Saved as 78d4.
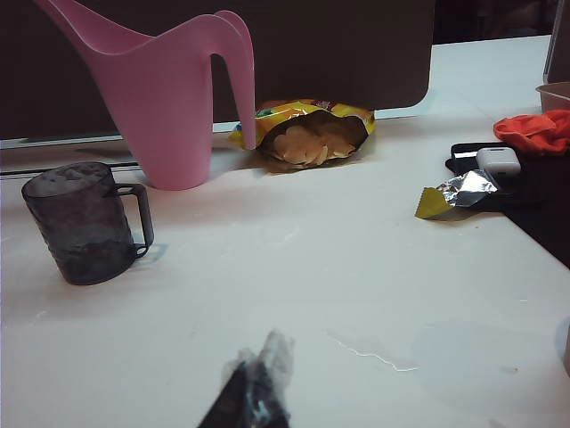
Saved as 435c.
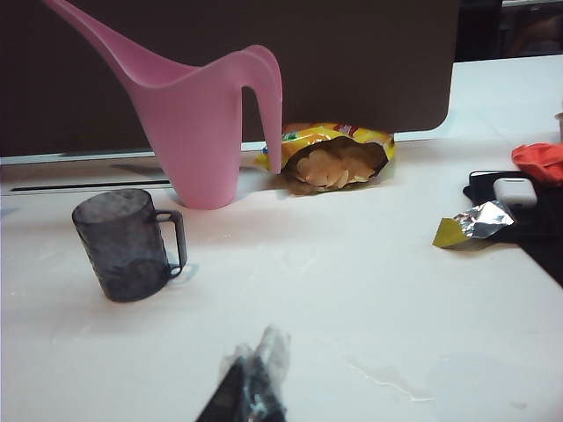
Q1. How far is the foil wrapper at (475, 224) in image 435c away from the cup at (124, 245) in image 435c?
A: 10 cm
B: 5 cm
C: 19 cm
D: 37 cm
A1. D

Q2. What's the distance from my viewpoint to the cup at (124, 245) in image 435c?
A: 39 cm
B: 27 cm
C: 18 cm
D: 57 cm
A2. A

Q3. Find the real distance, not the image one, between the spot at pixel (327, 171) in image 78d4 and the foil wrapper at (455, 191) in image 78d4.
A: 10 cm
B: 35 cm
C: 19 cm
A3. C

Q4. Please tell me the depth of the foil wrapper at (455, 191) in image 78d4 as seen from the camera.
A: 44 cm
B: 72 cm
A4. A

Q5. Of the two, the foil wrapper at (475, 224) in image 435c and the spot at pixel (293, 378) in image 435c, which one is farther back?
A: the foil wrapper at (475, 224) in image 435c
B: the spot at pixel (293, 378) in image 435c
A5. A

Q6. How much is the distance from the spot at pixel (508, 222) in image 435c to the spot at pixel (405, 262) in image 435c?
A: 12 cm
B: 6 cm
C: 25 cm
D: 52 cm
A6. A

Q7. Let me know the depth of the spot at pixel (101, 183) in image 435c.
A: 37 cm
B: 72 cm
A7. B

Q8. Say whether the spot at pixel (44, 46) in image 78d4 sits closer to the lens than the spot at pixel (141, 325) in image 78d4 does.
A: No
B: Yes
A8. A

